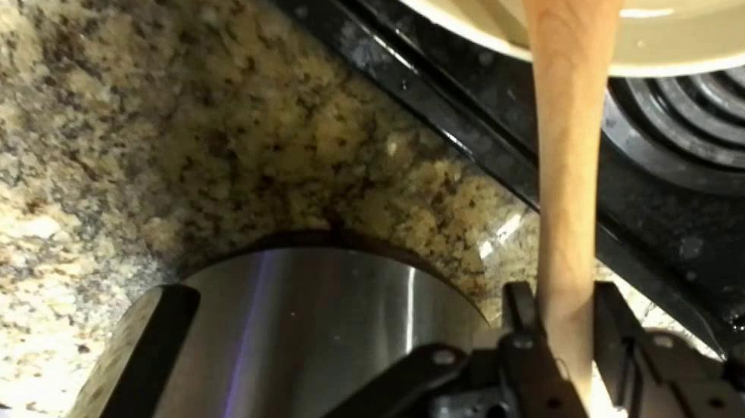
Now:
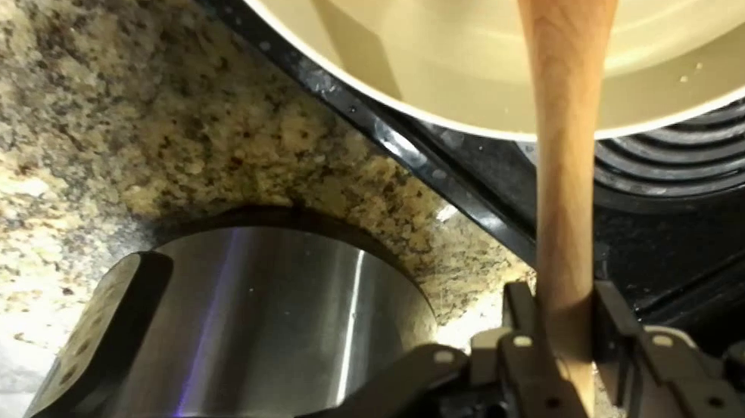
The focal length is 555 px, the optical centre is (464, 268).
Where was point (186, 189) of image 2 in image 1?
[212, 217]
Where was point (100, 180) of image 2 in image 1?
[116, 213]
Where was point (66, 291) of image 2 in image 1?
[81, 348]
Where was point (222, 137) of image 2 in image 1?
[250, 152]
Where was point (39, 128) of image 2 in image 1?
[48, 157]
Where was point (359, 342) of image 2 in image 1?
hidden
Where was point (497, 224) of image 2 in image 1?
hidden
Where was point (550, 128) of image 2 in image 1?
moved
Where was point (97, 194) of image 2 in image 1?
[113, 231]
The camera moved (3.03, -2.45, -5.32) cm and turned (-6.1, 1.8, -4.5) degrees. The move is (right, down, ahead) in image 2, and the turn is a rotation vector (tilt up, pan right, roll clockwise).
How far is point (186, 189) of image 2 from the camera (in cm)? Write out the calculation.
Match in image 1: (212, 217)
Lens distortion: small
Corrected for the turn = (212, 217) rotated by (6.1, -1.8, 4.5) degrees = (193, 134)
Shift in y = 134 - 189 = -55 px
Pixels from centre = 134 - 268 = -134 px
Depth = (focal length * move down - pixels from centre * move ahead) / shift = (555 * (-2.45) - (-134) * (-5.32)) / (-55) = (-1359.75 - 712.88) / (-55) = -2072.63 / (-55) = 37.7 cm
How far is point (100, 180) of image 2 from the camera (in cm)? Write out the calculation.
Match in image 1: (116, 213)
Lens distortion: small
Corrected for the turn = (116, 213) rotated by (6.1, -1.8, 4.5) degrees = (92, 122)
Shift in y = 122 - 180 = -58 px
Pixels from centre = 122 - 268 = -146 px
Depth = (focal length * move down - pixels from centre * move ahead) / shift = (555 * (-2.45) - (-146) * (-5.32)) / (-58) = (-1359.75 - 776.72) / (-58) = -2136.47 / (-58) = 36.8 cm
